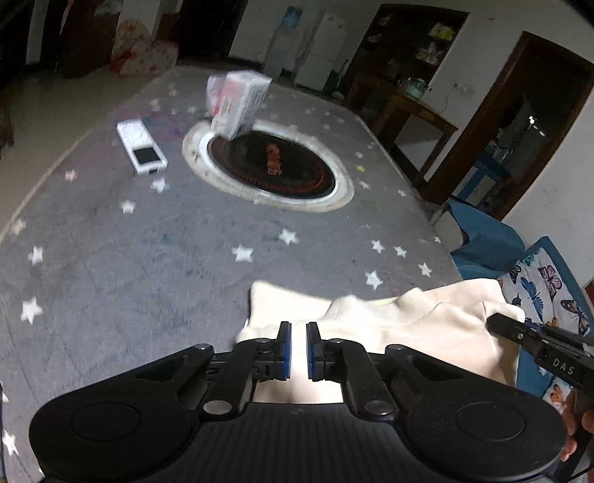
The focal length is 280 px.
From the spot at pixel [93, 197], how far is the grey star-patterned table near [130, 242]?
A: 716 mm
B: 97 mm
C: 368 mm
D: 189 mm
B
From the camera's point of view, is the grey star-patterned table near [130, 242] more than 370 mm away?
A: Yes
B: No
B
please estimate depth for the cream garment near [416, 327]
A: 122 mm
B: 219 mm
B
The spot at pixel [308, 310] vs the spot at pixel [276, 351]: is the first one nearer the camera?
A: Yes
B: No
B
Depth estimate for the spot at pixel [491, 86], please.
A: 3561 mm
B: 1589 mm
C: 2379 mm
D: 5332 mm
B
Tell me the distance from the camera to the spot at pixel [334, 240].
A: 528 mm
B: 264 mm
C: 374 mm
C
